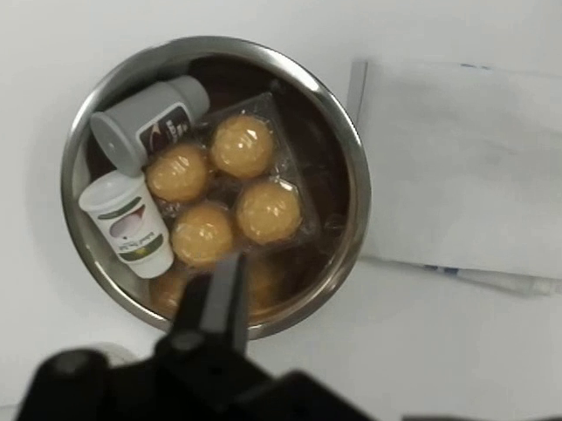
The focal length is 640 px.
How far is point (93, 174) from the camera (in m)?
0.447
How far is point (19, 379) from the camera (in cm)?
56.5
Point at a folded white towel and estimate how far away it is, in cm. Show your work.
Position in the image: (490, 165)
Edge pixels: (469, 278), (497, 70)
Size in the image = sqrt((497 - 469)**2 + (278 - 70)**2) = 210 px
Actual size ~ 14.9 cm
Depth = focal length * actual size / size in the image = 640 * 14.9 / 210 = 45.4 cm
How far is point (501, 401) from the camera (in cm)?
50.5
